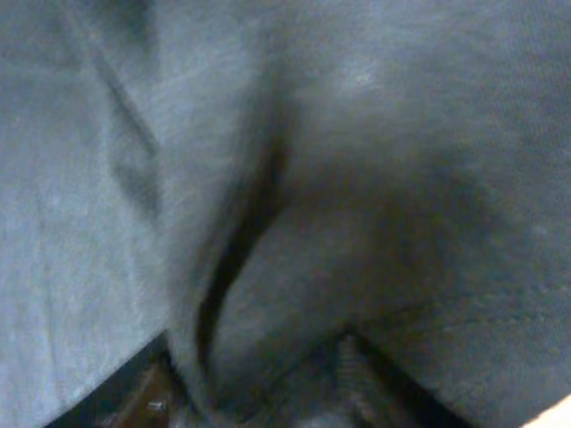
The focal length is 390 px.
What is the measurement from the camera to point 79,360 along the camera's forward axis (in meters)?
0.12

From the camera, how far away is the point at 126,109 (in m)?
0.11

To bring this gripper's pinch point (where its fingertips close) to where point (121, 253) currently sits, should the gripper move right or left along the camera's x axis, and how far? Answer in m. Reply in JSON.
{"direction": "left", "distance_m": 0.042}

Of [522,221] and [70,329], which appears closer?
[522,221]

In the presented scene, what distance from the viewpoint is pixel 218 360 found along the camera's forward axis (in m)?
0.10

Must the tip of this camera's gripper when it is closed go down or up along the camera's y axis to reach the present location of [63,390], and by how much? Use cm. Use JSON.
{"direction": "down", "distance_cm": 2.3}

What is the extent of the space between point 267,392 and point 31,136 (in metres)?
0.11

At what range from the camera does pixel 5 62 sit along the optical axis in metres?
0.12

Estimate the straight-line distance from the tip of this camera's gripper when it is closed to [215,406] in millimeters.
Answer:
21

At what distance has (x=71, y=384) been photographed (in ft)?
0.39

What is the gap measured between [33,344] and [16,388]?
18 millimetres

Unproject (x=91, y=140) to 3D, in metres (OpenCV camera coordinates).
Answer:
(-0.059, -0.022, 0.114)

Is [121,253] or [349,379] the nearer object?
[349,379]

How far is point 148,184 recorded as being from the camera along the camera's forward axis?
0.11m

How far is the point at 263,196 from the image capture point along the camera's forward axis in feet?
0.34

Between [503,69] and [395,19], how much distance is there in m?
0.03

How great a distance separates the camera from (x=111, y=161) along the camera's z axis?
0.11 metres

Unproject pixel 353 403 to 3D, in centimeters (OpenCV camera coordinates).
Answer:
(1.5, 4.2, 8.6)

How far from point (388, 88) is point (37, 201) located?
0.11 m

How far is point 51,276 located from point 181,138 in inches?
2.42

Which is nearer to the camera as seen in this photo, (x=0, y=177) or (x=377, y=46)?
(x=377, y=46)

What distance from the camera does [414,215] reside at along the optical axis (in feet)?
0.33

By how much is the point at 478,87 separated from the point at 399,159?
0.03 meters

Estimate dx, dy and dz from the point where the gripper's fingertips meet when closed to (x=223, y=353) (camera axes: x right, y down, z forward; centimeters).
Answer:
(-1.0, 0.3, 0.7)

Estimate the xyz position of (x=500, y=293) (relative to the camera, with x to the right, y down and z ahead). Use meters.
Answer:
(0.051, 0.019, 0.096)
